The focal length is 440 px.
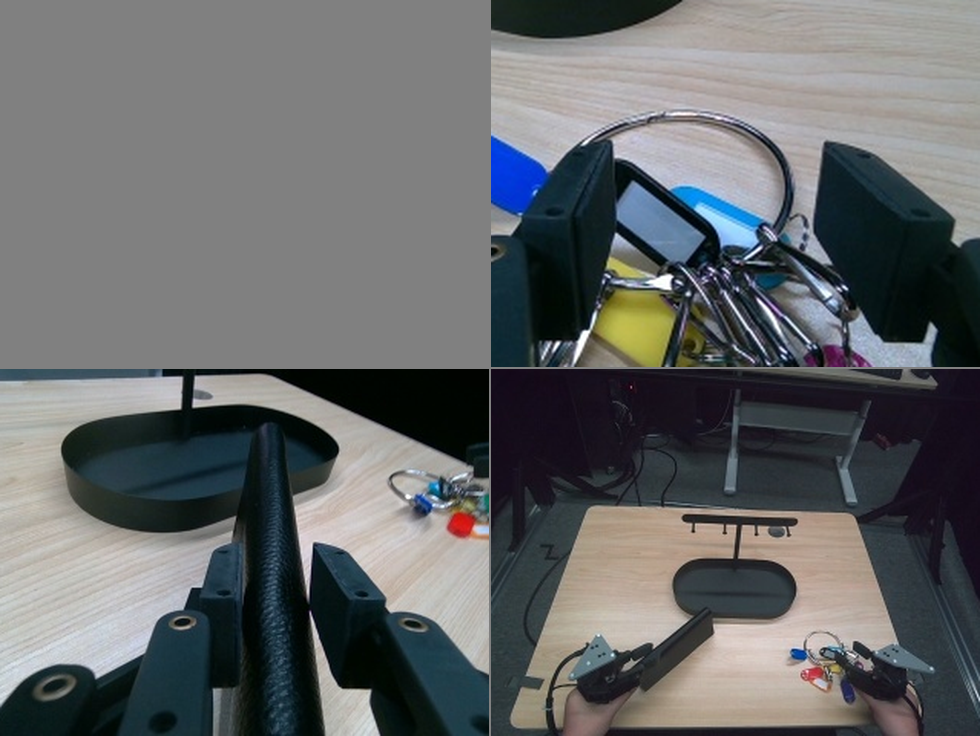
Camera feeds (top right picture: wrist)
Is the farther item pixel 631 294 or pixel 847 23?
pixel 847 23

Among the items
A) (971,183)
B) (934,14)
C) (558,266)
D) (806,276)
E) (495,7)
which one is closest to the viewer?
(558,266)

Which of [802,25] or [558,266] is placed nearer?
[558,266]

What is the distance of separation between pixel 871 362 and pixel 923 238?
0.203ft

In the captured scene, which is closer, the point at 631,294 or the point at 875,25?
the point at 631,294

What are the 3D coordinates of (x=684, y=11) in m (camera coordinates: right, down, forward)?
(-0.028, -0.095, 0.236)

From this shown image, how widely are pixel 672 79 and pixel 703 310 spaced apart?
113 millimetres

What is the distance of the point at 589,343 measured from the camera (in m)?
0.124

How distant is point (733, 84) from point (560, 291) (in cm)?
14.3

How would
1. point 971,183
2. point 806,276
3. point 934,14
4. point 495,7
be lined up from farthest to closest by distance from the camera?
point 934,14 > point 495,7 > point 971,183 > point 806,276

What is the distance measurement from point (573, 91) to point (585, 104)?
0.011 m

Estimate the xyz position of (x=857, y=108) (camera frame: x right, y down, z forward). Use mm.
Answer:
(50, -31, 189)

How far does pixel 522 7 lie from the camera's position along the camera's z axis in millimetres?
206

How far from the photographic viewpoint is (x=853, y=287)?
0.093m

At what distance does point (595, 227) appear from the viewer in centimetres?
8.1

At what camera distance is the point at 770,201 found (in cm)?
15.8

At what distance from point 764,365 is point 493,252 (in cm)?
7.2

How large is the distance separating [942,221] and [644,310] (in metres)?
0.082

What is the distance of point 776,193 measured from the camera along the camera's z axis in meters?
0.160

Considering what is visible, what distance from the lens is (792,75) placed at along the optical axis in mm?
201

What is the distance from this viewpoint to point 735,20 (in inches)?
9.02

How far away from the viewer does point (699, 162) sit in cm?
16.8

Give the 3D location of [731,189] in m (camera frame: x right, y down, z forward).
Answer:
(-0.002, 0.002, 0.160)
